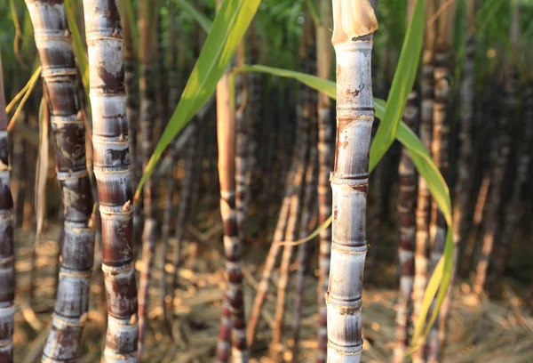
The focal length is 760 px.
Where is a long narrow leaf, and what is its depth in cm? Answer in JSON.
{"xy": [296, 76], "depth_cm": 114.9}
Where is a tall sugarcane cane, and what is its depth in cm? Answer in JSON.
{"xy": [308, 181], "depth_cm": 205.4}
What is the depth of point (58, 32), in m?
1.06
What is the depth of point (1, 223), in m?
1.12
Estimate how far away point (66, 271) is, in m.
1.14
